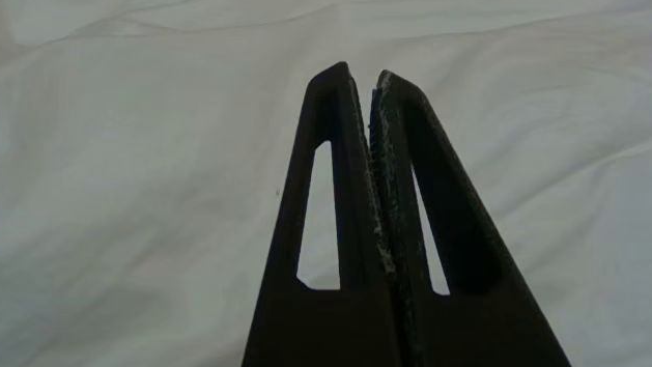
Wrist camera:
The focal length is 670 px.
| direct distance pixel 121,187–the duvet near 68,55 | 10.2 centimetres |
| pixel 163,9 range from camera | 44.2 centimetres |
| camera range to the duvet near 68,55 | 42.5 centimetres |
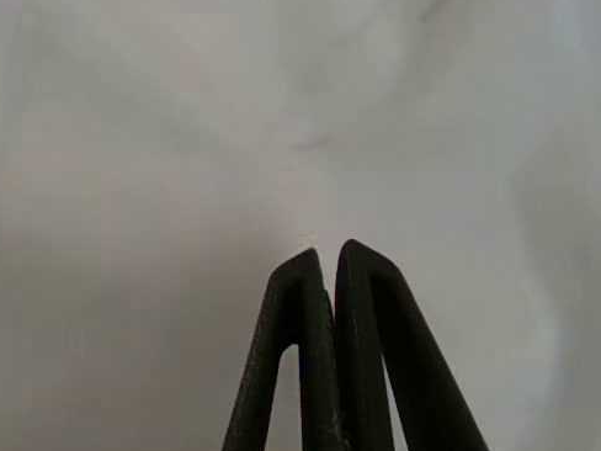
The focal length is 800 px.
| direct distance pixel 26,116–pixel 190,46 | 2.8 centimetres |
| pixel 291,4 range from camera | 13.6 centimetres |
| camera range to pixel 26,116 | 12.5 centimetres |
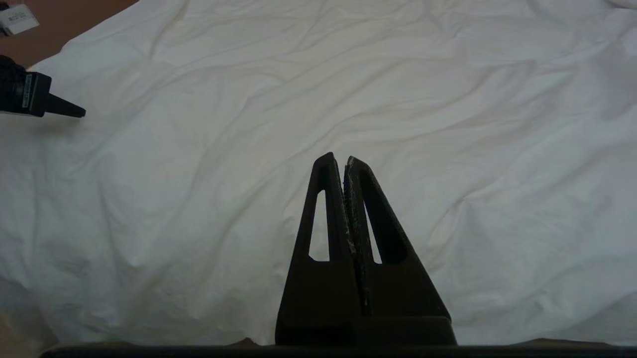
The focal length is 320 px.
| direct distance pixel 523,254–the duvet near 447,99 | 26.1 centimetres |
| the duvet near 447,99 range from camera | 51.0 centimetres |
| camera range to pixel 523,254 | 36.4 centimetres |
